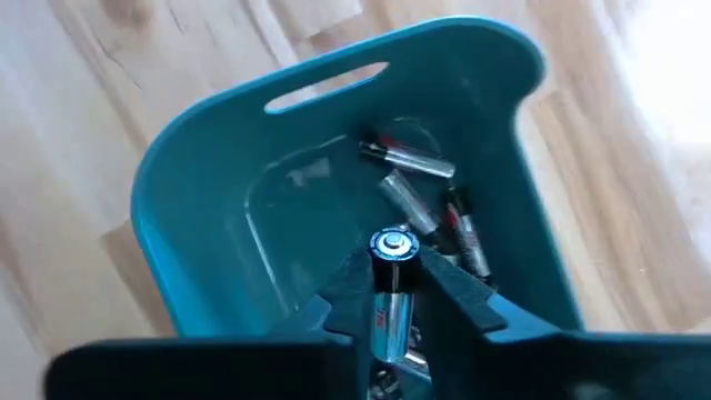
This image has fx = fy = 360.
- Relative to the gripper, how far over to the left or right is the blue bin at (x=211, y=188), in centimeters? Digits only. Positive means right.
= -7.5
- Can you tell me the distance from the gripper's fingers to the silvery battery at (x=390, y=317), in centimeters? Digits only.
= 1.6
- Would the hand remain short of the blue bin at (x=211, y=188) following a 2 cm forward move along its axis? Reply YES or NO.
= YES
